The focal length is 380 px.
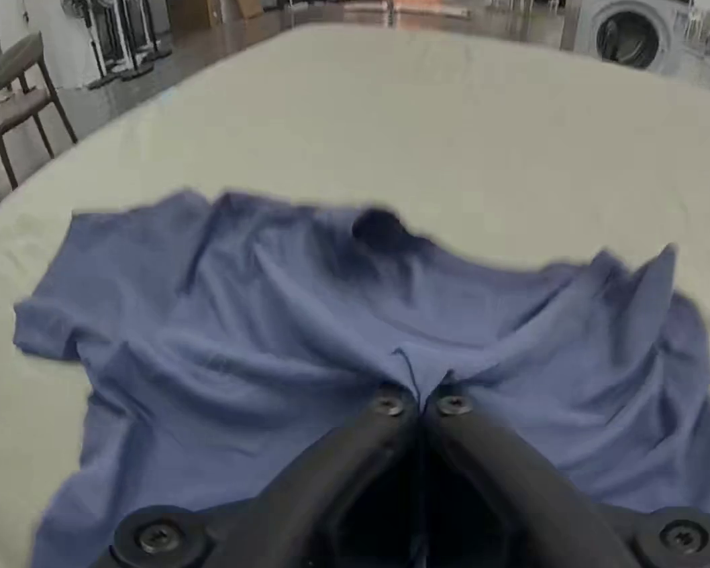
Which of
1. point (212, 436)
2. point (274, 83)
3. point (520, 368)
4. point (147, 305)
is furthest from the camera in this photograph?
point (274, 83)

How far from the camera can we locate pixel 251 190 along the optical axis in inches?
14.36

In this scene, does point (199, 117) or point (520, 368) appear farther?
point (199, 117)

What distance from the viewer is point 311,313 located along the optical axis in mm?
183

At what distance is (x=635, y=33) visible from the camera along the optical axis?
4.050 ft

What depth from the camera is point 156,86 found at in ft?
8.153

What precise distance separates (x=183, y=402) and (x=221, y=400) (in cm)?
2.8

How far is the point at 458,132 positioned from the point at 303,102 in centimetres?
23.6

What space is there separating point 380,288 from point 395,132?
11.03 inches

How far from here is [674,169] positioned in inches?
13.76

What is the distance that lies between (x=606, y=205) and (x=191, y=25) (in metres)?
5.550

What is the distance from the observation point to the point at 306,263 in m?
0.265

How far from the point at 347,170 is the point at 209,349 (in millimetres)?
251

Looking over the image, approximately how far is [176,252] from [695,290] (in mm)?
437

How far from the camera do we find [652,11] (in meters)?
1.065

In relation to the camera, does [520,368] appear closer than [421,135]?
Yes

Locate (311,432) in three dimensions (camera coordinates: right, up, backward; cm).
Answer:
(-2.2, -6.8, -16.8)

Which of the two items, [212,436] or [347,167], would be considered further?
[347,167]

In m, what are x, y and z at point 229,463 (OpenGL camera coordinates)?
(-0.075, -0.106, -0.204)

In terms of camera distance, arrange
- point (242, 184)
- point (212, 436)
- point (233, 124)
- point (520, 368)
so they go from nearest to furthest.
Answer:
point (520, 368)
point (212, 436)
point (242, 184)
point (233, 124)

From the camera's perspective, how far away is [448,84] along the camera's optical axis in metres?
0.537

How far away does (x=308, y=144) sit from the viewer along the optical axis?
42.2cm

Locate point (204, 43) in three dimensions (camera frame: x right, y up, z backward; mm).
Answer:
(-1751, 2477, -3372)
